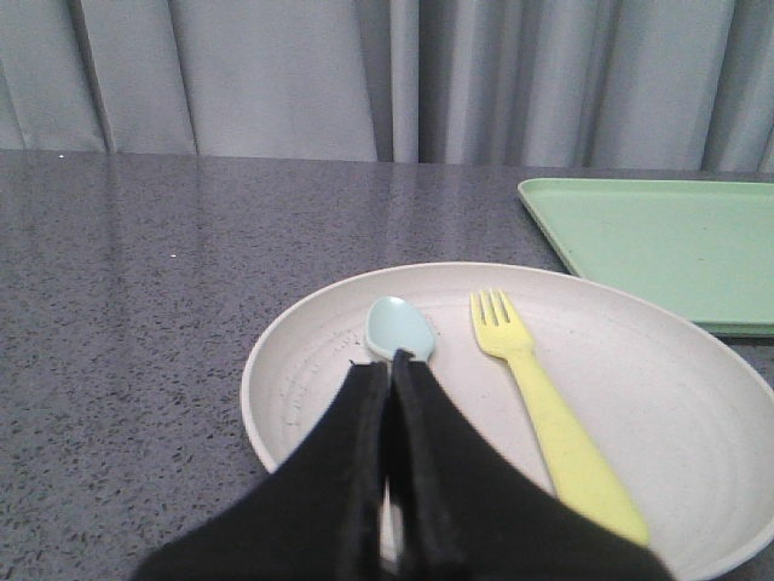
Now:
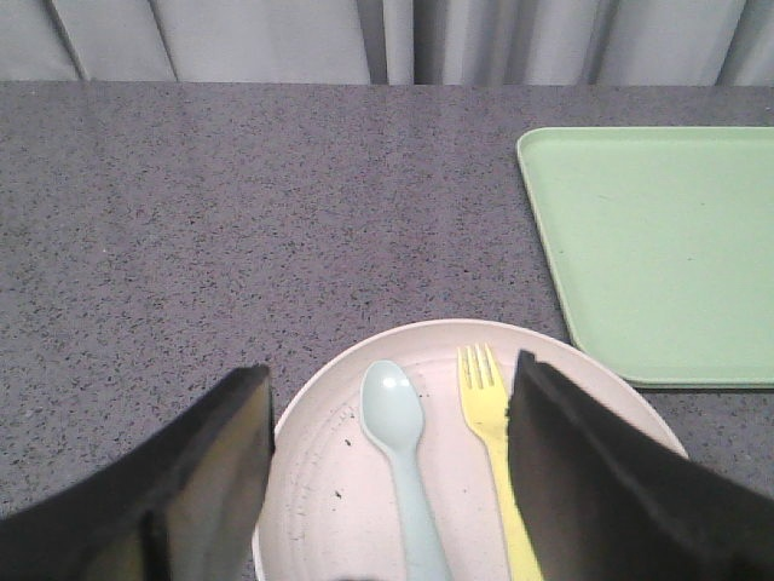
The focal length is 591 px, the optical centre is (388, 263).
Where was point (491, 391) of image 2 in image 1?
[508, 327]
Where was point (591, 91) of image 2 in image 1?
[585, 170]
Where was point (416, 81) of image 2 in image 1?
[420, 161]
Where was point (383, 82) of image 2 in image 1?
[390, 161]
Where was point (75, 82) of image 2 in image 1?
[102, 152]
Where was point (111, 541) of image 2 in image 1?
on the gripper
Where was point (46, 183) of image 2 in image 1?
[61, 202]
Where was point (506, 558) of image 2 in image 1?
[537, 451]
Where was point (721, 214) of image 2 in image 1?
[725, 230]
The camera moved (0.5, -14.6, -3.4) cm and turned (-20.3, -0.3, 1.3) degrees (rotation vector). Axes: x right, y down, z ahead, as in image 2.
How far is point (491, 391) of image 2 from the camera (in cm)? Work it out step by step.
Match in image 1: (508, 327)
Lens distortion: small
Corrected for the turn = (508, 327) rotated by (20.3, 0.3, -1.3) degrees = (513, 111)
Shift in y = 111 − 391 = -280 px
Pixels from centre = 111 − 263 = -152 px
Depth = (focal length × move down − pixels from centre × move ahead) ÷ shift = (591 × (-14.6) − (-152) × (-3.4)) ÷ (-280) = (-8628.6 − 516.8) ÷ (-280) = -9145.4 ÷ (-280) = 32.7 cm
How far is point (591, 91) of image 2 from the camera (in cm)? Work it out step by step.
Match in image 1: (585, 170)
Lens distortion: small
Corrected for the turn = (585, 170) rotated by (20.3, 0.3, -1.3) degrees = (610, -74)
Shift in y = -74 − 91 = -165 px
Pixels from centre = -74 − 263 = -337 px
Depth = (focal length × move down − pixels from centre × move ahead) ÷ shift = (591 × (-14.6) − (-337) × (-3.4)) ÷ (-165) = (-8628.6 − 1145.8) ÷ (-165) = -9774.4 ÷ (-165) = 59.2 cm
